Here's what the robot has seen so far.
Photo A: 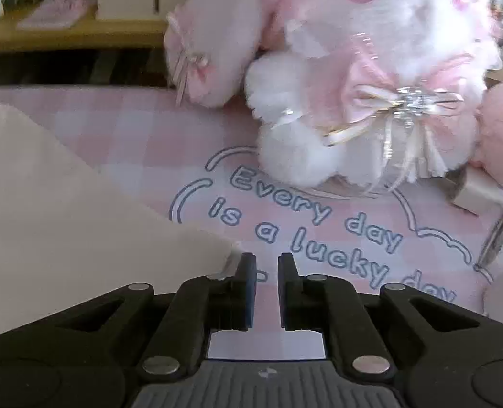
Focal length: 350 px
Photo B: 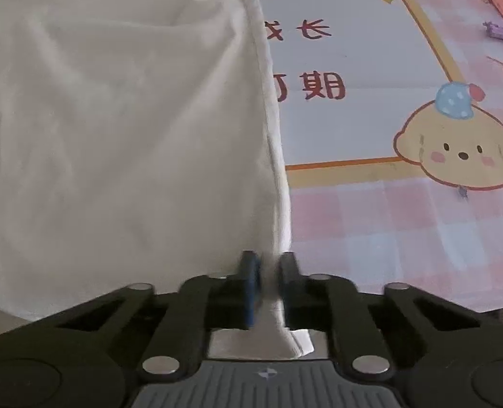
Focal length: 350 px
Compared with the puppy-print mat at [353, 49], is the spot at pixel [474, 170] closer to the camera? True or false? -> true
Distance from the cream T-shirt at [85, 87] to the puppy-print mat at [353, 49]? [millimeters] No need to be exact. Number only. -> 207
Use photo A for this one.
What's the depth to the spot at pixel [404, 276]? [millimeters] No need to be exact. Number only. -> 196
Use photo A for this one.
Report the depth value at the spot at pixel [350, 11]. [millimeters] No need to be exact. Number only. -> 157
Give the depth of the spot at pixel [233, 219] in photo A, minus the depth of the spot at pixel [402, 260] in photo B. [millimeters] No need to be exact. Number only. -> 35
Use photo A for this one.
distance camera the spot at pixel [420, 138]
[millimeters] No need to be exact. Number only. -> 191
